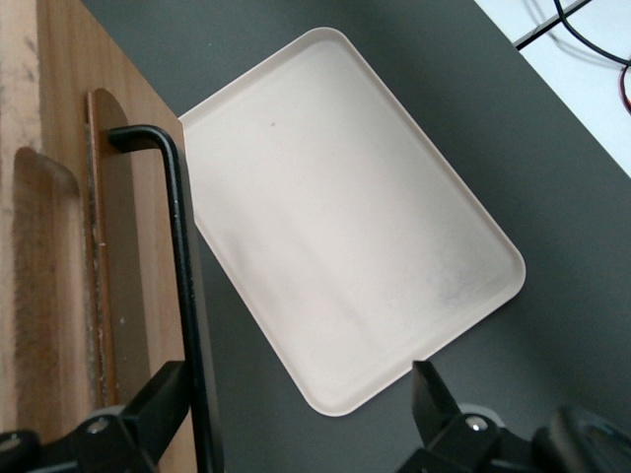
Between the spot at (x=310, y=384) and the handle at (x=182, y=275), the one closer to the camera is the handle at (x=182, y=275).
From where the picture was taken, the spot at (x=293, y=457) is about 39 cm away.
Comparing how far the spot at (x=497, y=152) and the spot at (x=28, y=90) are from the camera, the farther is the spot at (x=497, y=152).
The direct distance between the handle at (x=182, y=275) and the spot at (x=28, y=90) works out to 8 cm.
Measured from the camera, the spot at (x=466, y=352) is 40 cm away.
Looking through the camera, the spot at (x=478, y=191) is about 43 cm away.
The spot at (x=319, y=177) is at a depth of 44 cm.
